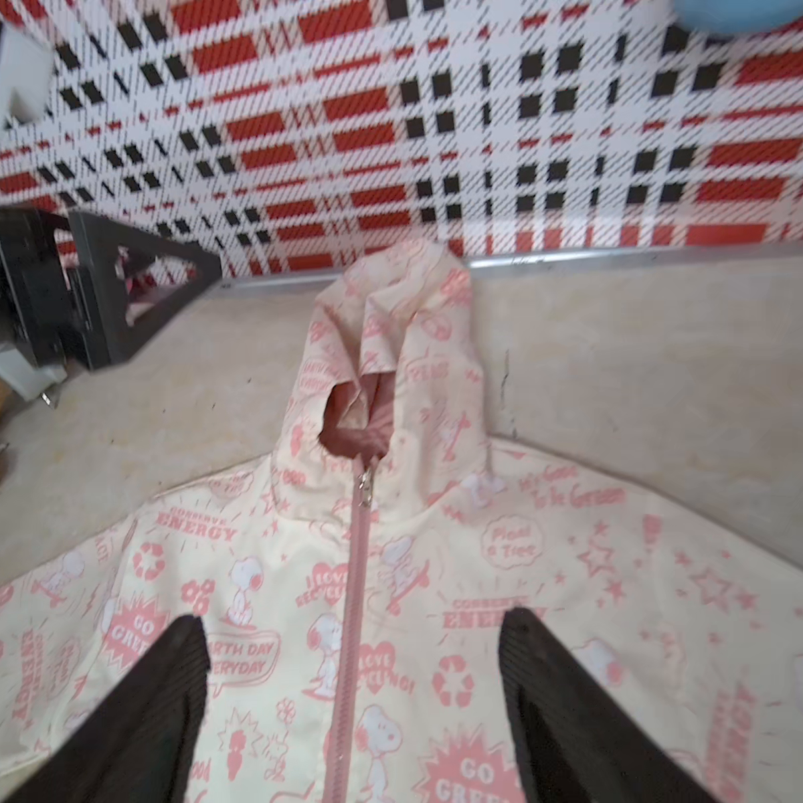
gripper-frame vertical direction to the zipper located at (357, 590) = down
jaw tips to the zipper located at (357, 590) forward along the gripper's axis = 7in
